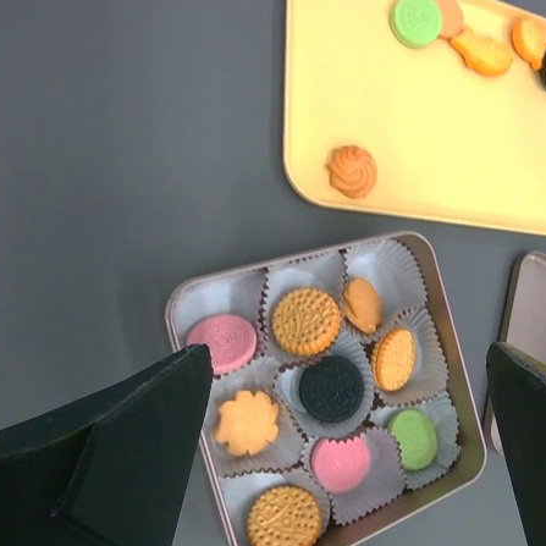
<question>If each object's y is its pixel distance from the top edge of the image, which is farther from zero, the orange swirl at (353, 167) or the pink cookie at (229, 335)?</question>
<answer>The pink cookie</answer>
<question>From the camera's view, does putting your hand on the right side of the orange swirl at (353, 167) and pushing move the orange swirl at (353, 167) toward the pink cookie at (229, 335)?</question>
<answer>Yes</answer>
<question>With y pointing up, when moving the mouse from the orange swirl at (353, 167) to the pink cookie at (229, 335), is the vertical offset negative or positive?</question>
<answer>Negative</answer>
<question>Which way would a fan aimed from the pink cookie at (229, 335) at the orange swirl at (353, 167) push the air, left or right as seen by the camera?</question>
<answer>Right</answer>
